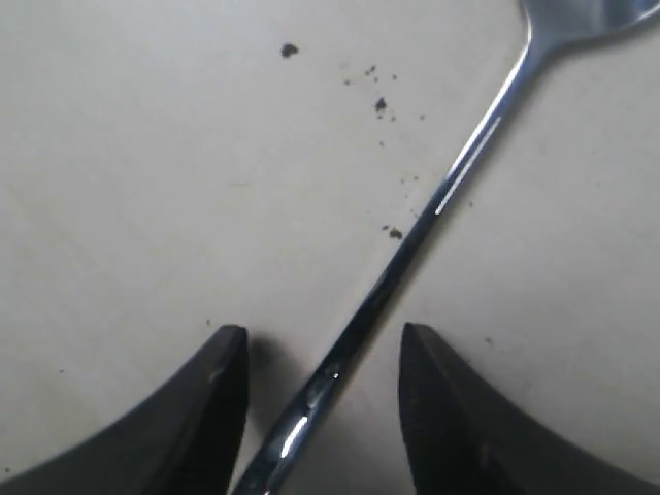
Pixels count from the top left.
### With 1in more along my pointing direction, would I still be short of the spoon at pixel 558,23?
no

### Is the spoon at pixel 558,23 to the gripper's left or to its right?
right

